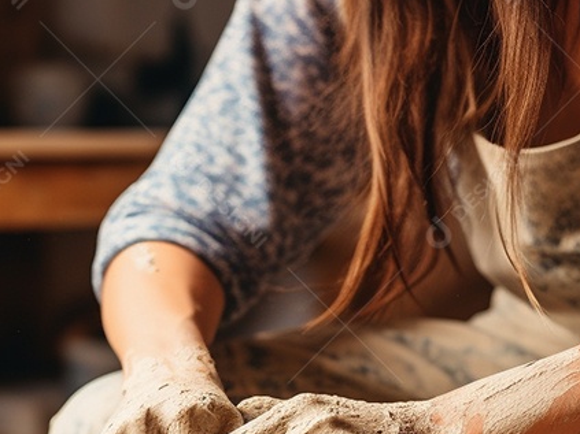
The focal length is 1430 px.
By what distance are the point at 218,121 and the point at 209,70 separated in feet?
0.28

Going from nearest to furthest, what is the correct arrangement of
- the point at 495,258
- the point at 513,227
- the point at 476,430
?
the point at 476,430 → the point at 513,227 → the point at 495,258

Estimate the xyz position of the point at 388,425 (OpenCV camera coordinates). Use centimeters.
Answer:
(8, 17, 117)

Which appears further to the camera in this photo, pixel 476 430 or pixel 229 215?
pixel 229 215

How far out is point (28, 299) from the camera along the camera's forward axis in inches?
137

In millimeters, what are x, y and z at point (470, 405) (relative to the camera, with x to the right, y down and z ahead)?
(153, 160, 1198)

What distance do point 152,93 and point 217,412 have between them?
226cm

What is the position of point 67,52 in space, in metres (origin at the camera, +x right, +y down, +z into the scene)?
(-0.52, -0.38, 3.42)

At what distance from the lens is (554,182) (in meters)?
1.51

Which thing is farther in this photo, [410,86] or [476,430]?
[410,86]

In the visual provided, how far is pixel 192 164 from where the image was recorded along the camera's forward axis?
172cm

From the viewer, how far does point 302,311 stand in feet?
11.0

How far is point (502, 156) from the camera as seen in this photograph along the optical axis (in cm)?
151

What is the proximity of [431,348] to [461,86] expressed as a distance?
13.5 inches

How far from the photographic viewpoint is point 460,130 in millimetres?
1527

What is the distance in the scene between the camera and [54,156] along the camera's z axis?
264 centimetres

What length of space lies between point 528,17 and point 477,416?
407 millimetres

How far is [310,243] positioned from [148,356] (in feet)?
1.44

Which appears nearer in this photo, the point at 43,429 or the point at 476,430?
the point at 476,430

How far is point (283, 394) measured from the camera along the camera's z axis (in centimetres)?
157

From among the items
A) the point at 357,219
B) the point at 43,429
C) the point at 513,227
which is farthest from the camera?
the point at 43,429

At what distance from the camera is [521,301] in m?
1.72

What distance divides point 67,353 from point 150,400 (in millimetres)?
2026
